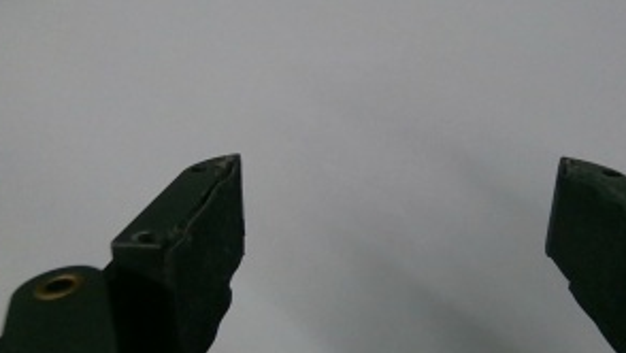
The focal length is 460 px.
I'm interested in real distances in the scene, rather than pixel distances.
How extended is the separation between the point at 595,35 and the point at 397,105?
0.304 ft

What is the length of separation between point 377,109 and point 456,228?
0.06 metres

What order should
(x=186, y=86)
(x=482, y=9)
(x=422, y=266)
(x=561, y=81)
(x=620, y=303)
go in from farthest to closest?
(x=186, y=86) > (x=482, y=9) > (x=561, y=81) > (x=422, y=266) > (x=620, y=303)

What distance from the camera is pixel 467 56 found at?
0.659 feet

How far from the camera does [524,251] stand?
156mm

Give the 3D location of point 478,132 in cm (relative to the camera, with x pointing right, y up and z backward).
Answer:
(6.7, 1.8, -18.2)

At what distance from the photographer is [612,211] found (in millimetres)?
77

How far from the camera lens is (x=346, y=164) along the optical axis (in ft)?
0.62

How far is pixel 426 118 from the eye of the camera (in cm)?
19.1

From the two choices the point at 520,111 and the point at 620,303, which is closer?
the point at 620,303

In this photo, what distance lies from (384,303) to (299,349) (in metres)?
0.03

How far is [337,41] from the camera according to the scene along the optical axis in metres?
0.22

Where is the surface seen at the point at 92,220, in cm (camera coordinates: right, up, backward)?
(-9.4, -1.8, -20.8)

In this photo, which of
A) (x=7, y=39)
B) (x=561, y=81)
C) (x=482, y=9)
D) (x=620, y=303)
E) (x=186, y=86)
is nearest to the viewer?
(x=620, y=303)

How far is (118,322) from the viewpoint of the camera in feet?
0.24

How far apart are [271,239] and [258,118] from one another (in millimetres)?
60

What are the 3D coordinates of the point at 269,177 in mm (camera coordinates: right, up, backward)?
(-18, 0, -196)

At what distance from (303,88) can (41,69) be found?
0.16 meters

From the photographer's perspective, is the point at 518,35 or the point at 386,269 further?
the point at 518,35

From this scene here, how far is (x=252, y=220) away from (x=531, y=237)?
105mm

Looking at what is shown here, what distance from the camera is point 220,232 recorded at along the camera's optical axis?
0.09m

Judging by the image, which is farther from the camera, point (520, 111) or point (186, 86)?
point (186, 86)

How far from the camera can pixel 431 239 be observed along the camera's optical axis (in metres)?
0.17
